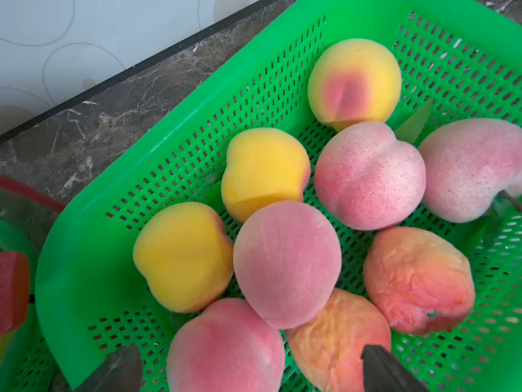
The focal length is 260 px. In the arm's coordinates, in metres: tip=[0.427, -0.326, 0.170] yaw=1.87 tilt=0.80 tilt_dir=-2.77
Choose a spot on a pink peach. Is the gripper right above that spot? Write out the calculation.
Pink peach: at (226, 365)
Spot straight below the gripper: (259, 332)
Error right in the picture: about -0.020 m
Error up in the picture: about -0.016 m
Picture right, in the arm's axes = (cos(yaw), sin(yaw)) = (cos(1.87), sin(1.87)) = (-0.295, 0.956)
Picture up, in the arm's axes = (-sin(yaw), cos(yaw)) = (-0.956, -0.295)
Move = error right * picture right + error up * picture up = -0.020 * (-0.295, 0.956) + (-0.016) * (-0.956, -0.295) = (0.021, -0.014) m
Target = tip + move = (0.427, -0.326) + (0.021, -0.014) = (0.448, -0.340) m
Distance to move = sqrt(0.021^2 + (-0.014)^2) = 0.025 m
Lined up (within 0.02 m)? 0.025 >= 0.02, so no
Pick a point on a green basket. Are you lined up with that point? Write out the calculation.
Green basket: at (72, 283)
Spot straight below the gripper: (259, 332)
Error right in the picture: about -0.127 m
Error up in the picture: about 0.030 m
Picture right, in the arm's axes = (cos(yaw), sin(yaw)) = (cos(1.87), sin(1.87)) = (-0.295, 0.956)
Picture up, in the arm's axes = (-sin(yaw), cos(yaw)) = (-0.956, -0.295)
Move = error right * picture right + error up * picture up = -0.127 * (-0.295, 0.956) + 0.030 * (-0.956, -0.295) = (0.009, -0.130) m
Target = tip + move = (0.427, -0.326) + (0.009, -0.130) = (0.436, -0.456) m
Distance to move = sqrt(0.009^2 + (-0.130)^2) = 0.130 m
Lined up (within 0.02 m)? 0.130 >= 0.02, so no
